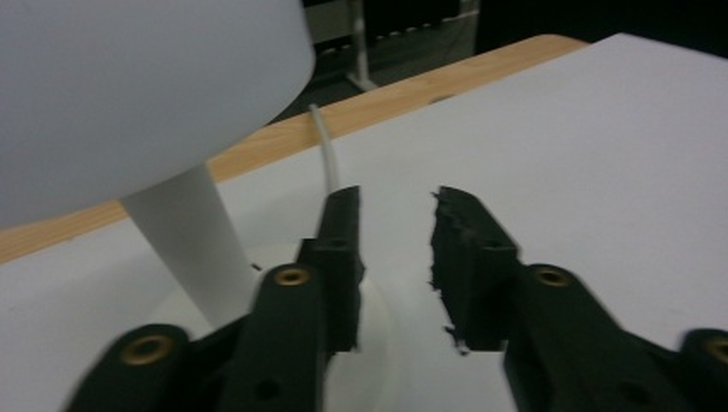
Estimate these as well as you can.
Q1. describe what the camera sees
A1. A black gripper with open jaws over a white table with a wooden edge, beside a white lamp-like object with a round base and a white cable.

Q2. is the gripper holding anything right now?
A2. no, it's empty

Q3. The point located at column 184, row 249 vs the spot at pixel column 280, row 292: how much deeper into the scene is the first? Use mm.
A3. 37 mm

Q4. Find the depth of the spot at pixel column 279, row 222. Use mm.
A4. 255 mm

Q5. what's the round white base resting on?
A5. the white tabletop

